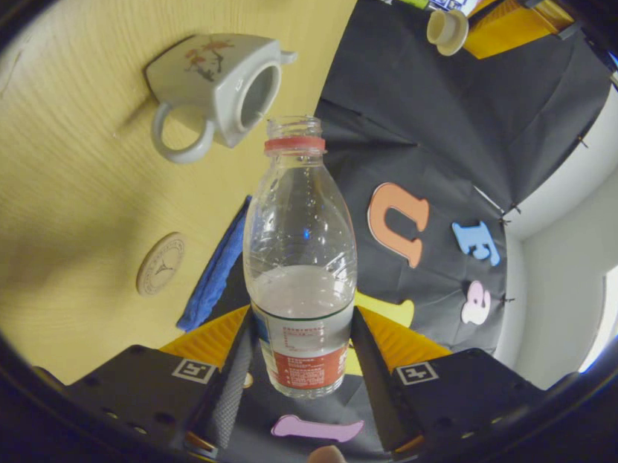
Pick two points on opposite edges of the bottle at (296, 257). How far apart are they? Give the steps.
Real span ≈ 5.3 cm
Opposite edges: (243, 257), (355, 257)
Span in the image = 355 − 243 = 112 px
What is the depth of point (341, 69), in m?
0.851
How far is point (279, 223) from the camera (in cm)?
10.1
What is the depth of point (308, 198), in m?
0.103
